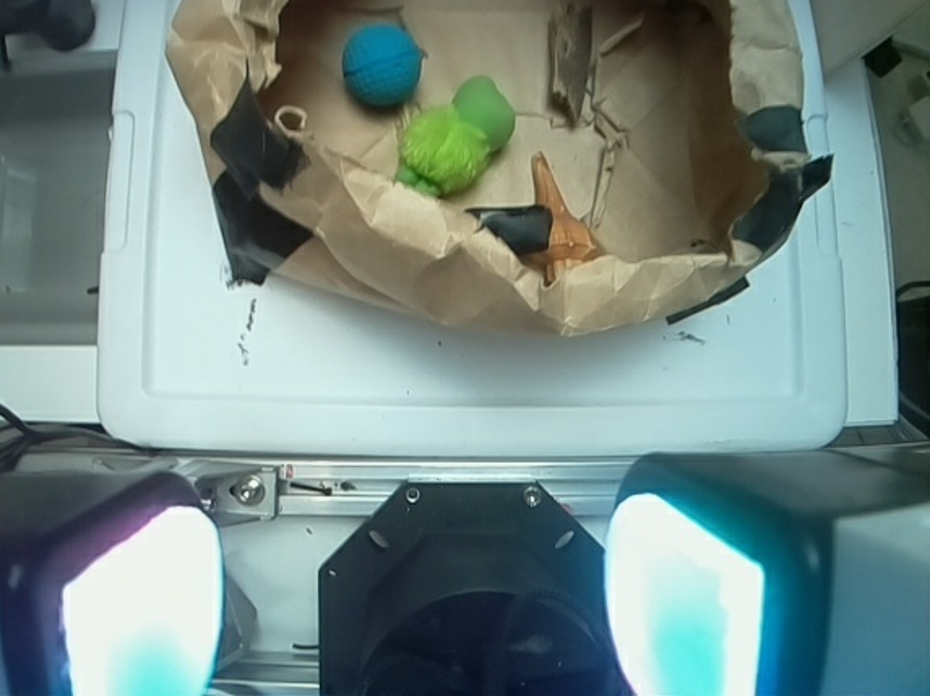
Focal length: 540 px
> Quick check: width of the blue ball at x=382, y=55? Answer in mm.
40 mm
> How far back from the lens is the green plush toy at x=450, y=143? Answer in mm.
264 mm
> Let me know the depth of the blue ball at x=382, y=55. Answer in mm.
268 mm
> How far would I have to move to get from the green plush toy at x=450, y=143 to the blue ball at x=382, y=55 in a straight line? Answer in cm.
5.7 cm
